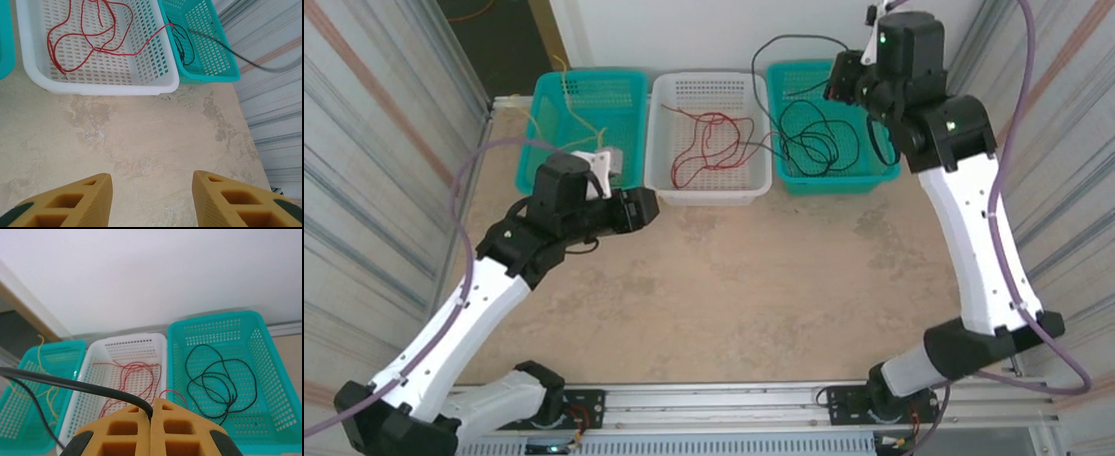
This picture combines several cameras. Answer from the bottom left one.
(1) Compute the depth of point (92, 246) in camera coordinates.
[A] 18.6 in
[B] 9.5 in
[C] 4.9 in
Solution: [A] 18.6 in
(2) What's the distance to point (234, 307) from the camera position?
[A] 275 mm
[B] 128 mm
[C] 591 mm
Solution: [C] 591 mm
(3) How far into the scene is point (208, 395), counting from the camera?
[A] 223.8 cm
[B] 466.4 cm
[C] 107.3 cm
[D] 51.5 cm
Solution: [D] 51.5 cm
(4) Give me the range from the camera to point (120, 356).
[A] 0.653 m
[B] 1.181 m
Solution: [A] 0.653 m
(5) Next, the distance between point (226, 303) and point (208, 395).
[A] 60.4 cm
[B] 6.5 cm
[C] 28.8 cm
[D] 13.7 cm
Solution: [C] 28.8 cm
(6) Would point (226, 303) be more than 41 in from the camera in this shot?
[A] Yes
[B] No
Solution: [B] No
